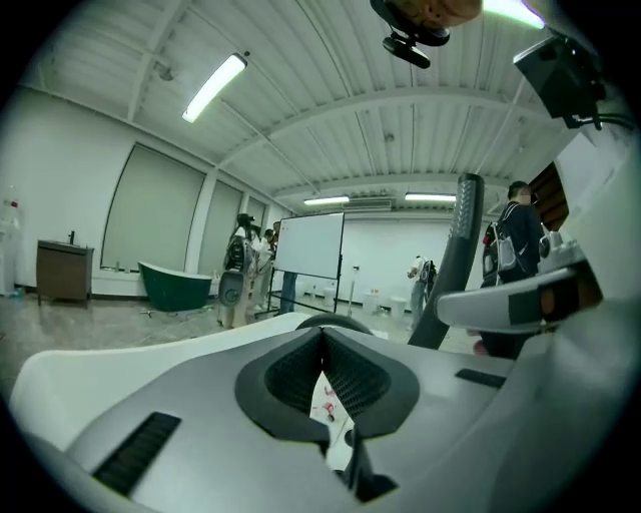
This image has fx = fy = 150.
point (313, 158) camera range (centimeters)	391.9
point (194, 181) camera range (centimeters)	340.8
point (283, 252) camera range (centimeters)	345.0
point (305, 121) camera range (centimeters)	253.3
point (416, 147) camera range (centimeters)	293.6
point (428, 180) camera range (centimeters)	367.3
